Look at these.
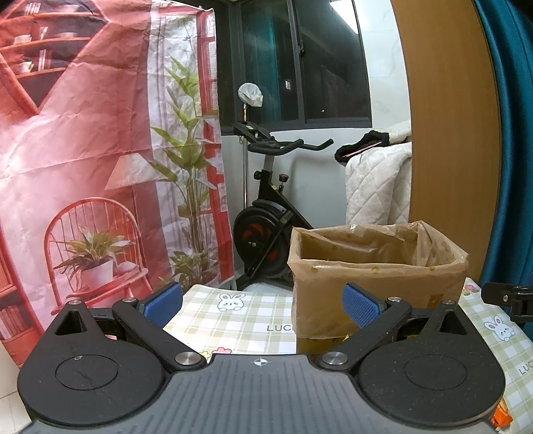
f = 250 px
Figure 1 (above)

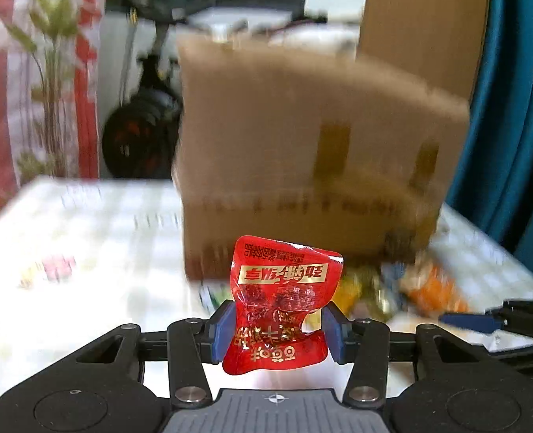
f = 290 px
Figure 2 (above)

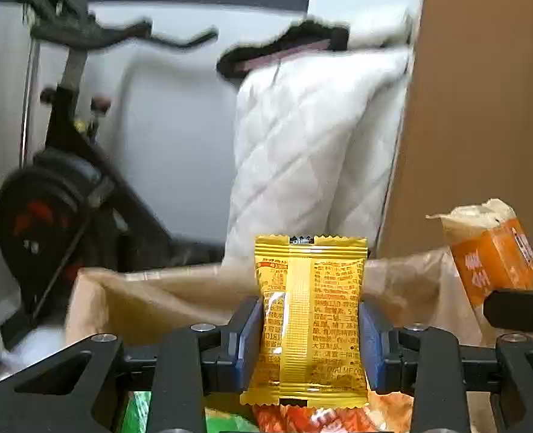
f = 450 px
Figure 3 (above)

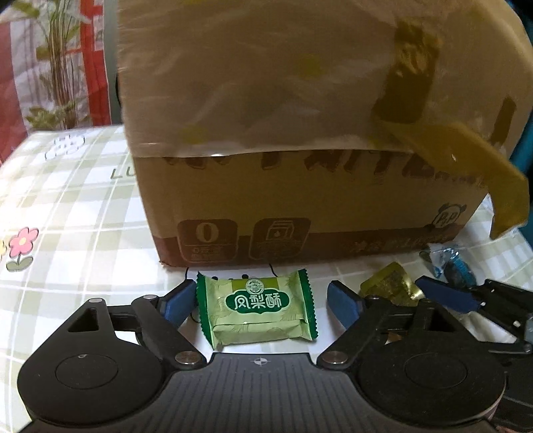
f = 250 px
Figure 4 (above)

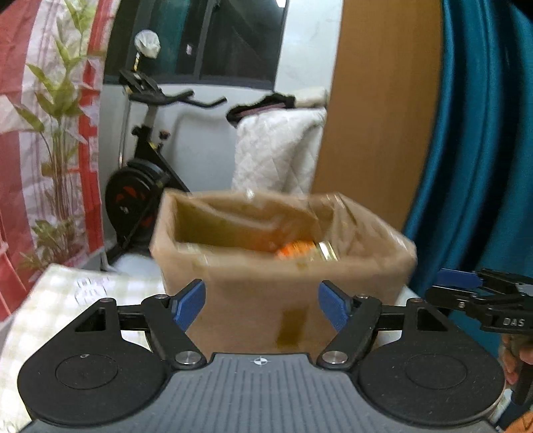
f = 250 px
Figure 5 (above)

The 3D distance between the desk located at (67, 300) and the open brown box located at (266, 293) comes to four hundred twenty-three millimetres.
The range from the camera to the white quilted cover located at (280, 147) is seven hundred eighty-six millimetres.
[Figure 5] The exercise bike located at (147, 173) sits one thousand ninety-five millimetres from the camera.
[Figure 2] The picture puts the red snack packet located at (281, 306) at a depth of one hundred forty-one millimetres.
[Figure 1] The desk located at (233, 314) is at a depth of five hundred ninety-nine millimetres.
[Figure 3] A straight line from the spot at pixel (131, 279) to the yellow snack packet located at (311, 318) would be one hundred ninety-one millimetres long.
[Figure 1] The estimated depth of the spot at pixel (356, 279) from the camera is three hundred twenty-five millimetres.
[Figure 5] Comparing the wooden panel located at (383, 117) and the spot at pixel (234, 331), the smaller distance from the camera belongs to the spot at pixel (234, 331).
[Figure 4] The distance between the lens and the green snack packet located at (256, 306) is one hundred forty-five millimetres.
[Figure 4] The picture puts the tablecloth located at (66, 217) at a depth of one hundred eighty-five millimetres.
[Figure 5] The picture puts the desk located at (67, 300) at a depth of three hundred fifty-six millimetres.
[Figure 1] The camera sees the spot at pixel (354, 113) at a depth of one thousand three hundred eighty millimetres.
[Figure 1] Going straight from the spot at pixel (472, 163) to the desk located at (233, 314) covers eight hundred sixteen millimetres.
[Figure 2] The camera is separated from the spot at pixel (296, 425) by forty-eight millimetres.
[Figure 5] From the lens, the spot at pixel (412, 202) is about six hundred forty-nine millimetres away.
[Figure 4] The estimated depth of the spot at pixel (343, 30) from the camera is seventy millimetres.
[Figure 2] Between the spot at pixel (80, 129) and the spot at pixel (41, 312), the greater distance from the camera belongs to the spot at pixel (80, 129).
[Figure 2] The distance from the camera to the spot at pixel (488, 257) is four hundred twenty-three millimetres.
